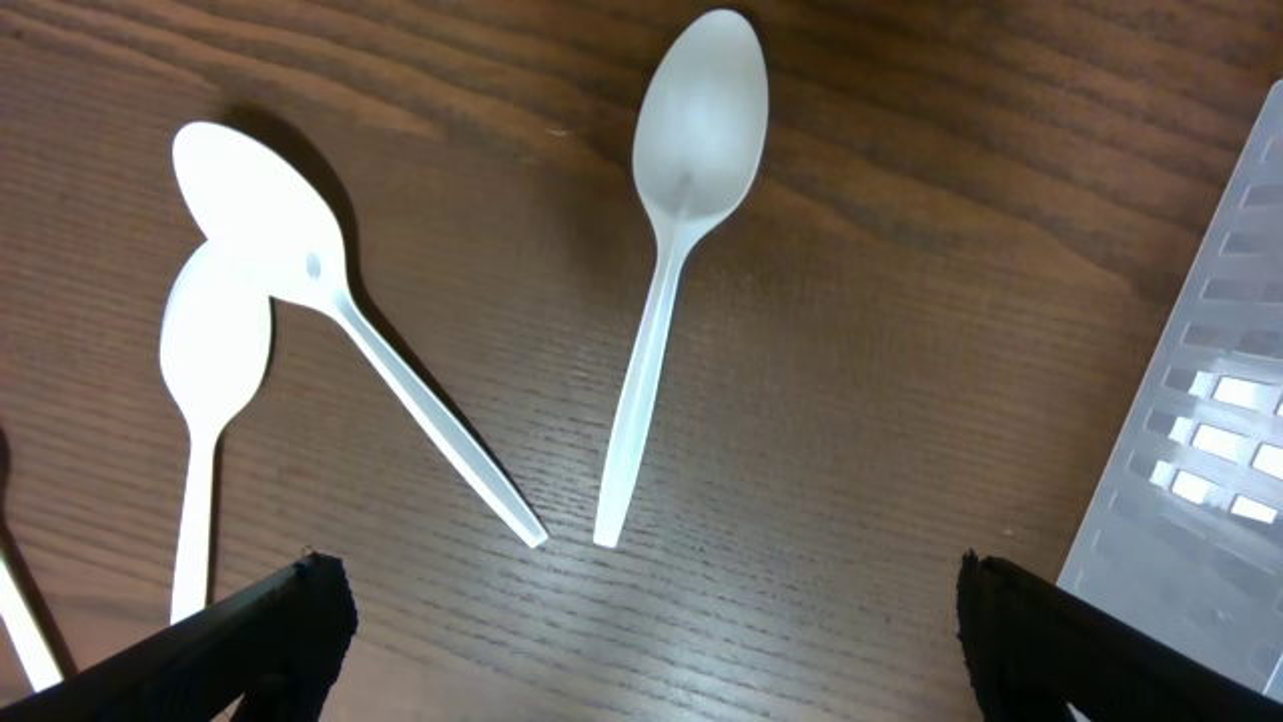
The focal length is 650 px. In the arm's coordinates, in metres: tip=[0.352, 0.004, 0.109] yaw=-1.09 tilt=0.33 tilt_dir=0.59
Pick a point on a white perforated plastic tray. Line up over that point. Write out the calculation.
White perforated plastic tray: at (1173, 562)
Going straight down, the gripper lands at: (658, 420)
Gap right in the image ~ 0.141 m
Gap up in the image ~ -0.028 m
Image right, in the arm's axes = (cos(yaw), sin(yaw)) = (cos(-1.09), sin(-1.09)) = (0.462, -0.887)
Image up, in the arm's axes = (-sin(yaw), cos(yaw)) = (0.887, 0.462)
Move = gap right * image right + gap up * image up = 0.141 * (0.462, -0.887) + (-0.028) * (0.887, 0.462) = (0.040, -0.138) m
Target = tip + move = (0.352, 0.004) + (0.040, -0.138) = (0.392, -0.134) m
Length of the move = sqrt(0.040**2 + (-0.138)**2) = 0.144 m
Lined up before moving (within 0.02 m)? 0.144 >= 0.02, so no
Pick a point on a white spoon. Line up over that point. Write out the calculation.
White spoon: at (215, 327)
Going straight down, the gripper lands at: (658, 420)
Gap right in the image ~ -0.148 m
Gap up in the image ~ 0.029 m
Image right, in the arm's axes = (cos(yaw), sin(yaw)) = (cos(-1.09), sin(-1.09)) = (0.462, -0.887)
Image up, in the arm's axes = (-sin(yaw), cos(yaw)) = (0.887, 0.462)
Move = gap right * image right + gap up * image up = -0.148 * (0.462, -0.887) + 0.029 * (0.887, 0.462) = (-0.043, 0.145) m
Target = tip + move = (0.352, 0.004) + (-0.043, 0.145) = (0.309, 0.149) m
Length of the move = sqrt((-0.043)**2 + 0.145**2) = 0.151 m
Lined up before moving (within 0.02 m)? 0.151 >= 0.02, so no
